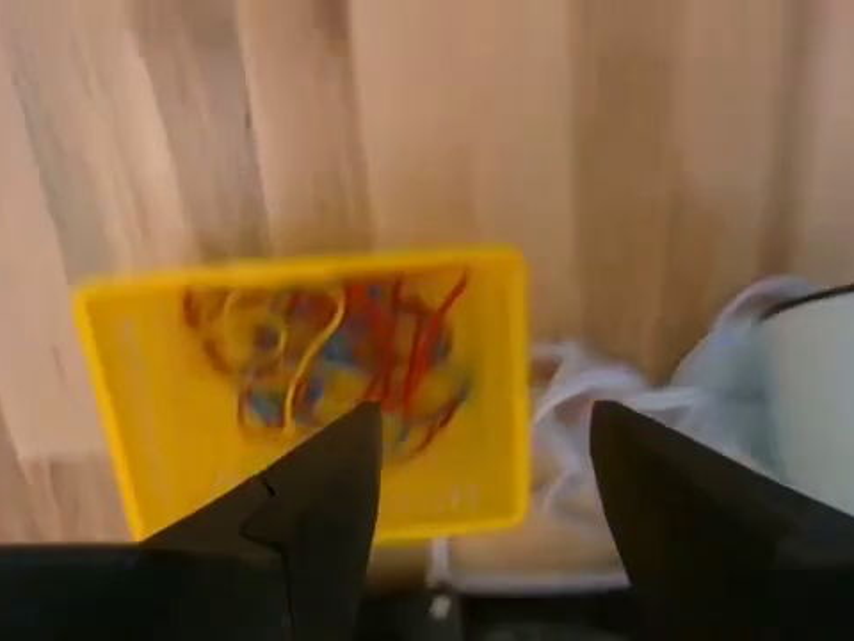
Question for the scene: gripper goes 5 centimeters ahead in its facing direction — is the yellow basket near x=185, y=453 still beyond it? Write 1 for yes and 0 for no.
1
You're looking through the wrist camera. How would you move to aim straight at the yellow basket?
11.9 centimeters left and 7.9 centimeters down, roughly.
